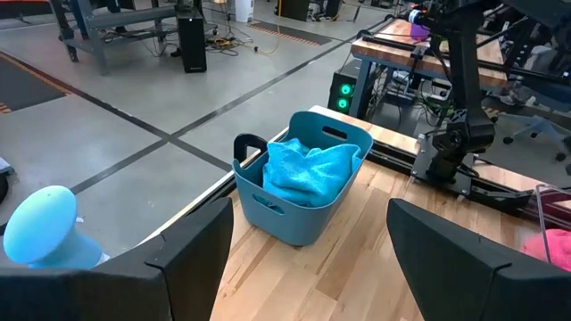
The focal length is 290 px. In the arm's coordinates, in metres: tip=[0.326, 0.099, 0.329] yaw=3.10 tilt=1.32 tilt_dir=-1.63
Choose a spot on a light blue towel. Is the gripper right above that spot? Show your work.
Light blue towel: at (308, 173)
Spot straight below the gripper: below the picture
Offset right in the picture ≈ 0.044 m
Offset up in the picture ≈ 0.354 m
Picture right, in the arm's axes = (cos(yaw), sin(yaw)) = (cos(3.10), sin(3.10)) = (-0.999, 0.042)
Picture up, in the arm's axes = (-sin(yaw), cos(yaw)) = (-0.042, -0.999)
Move = offset right × picture right + offset up × picture up = 0.044 × (-0.999, 0.042) + 0.354 × (-0.042, -0.999) = (-0.059, -0.352) m
New position = tip + move = (0.326, 0.099) + (-0.059, -0.352) = (0.267, -0.253) m
Length of the move = √((-0.059)² + (-0.352)²) = 0.357 m
Lined up (within 0.02 m)? 0.357 ≥ 0.02, so no
